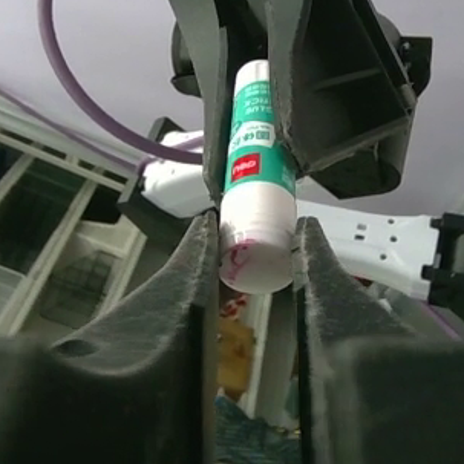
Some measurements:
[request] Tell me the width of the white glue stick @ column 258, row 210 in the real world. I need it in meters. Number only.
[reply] 0.018
